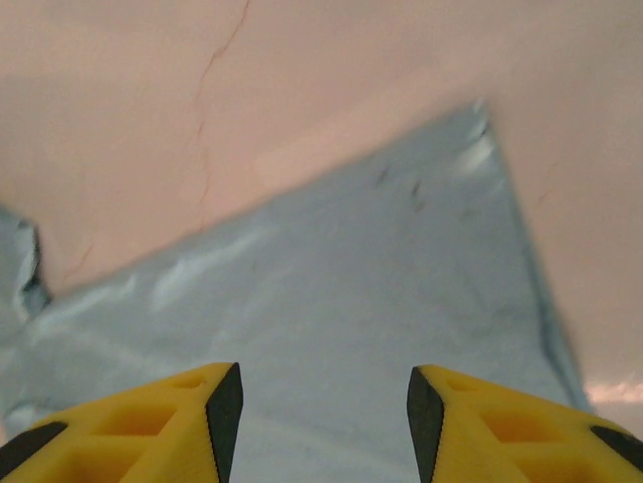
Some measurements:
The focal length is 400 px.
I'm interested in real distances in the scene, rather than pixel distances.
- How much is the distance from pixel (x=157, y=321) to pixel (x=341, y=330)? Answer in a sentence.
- The actual distance between pixel (x=157, y=321) and pixel (x=341, y=330) is close to 0.153 m.
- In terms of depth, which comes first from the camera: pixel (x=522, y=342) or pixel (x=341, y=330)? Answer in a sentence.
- The nearer to the camera, of pixel (x=522, y=342) and pixel (x=341, y=330), is pixel (x=522, y=342).
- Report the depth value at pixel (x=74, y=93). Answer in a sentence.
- In this image, the depth of pixel (x=74, y=93) is roughly 0.262 m.
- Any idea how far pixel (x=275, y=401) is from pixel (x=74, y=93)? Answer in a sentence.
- Pixel (x=275, y=401) and pixel (x=74, y=93) sit about 0.243 m from each other.
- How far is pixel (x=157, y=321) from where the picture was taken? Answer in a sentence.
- The range from the camera to pixel (x=157, y=321) is 0.288 m.
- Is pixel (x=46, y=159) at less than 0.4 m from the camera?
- yes
